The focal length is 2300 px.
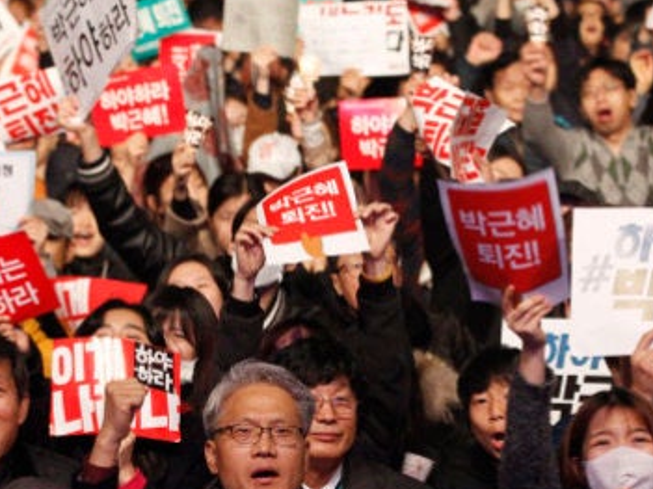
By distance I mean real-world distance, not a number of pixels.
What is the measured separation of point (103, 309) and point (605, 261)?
5.98ft

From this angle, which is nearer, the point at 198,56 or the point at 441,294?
the point at 441,294

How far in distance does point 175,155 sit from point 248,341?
9.17 ft

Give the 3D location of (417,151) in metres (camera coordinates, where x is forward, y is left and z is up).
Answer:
(9.46, -0.37, 0.38)

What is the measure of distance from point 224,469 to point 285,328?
53.8 inches

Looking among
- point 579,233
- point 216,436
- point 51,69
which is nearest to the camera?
point 216,436

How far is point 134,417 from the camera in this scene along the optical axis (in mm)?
6562

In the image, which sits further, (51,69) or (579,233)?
(51,69)

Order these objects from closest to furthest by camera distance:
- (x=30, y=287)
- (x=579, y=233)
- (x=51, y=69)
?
(x=579, y=233) → (x=30, y=287) → (x=51, y=69)

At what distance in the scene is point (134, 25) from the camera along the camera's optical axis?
330 inches

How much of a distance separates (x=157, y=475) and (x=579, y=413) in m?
1.30

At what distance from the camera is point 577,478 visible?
619cm

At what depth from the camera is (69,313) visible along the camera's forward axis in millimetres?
8789

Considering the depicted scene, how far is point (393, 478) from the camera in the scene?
6.43 meters

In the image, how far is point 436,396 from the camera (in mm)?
7762

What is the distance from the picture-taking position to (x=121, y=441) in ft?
20.0

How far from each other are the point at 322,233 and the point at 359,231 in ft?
0.42

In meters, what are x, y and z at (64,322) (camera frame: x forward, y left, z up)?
(8.80, 1.00, -0.30)

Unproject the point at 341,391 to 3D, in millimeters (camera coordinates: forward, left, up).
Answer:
(6549, -42, -417)

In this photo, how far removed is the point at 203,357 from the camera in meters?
7.35

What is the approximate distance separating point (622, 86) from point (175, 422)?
390 centimetres

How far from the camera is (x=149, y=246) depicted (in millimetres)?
8816

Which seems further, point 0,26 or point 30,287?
point 0,26
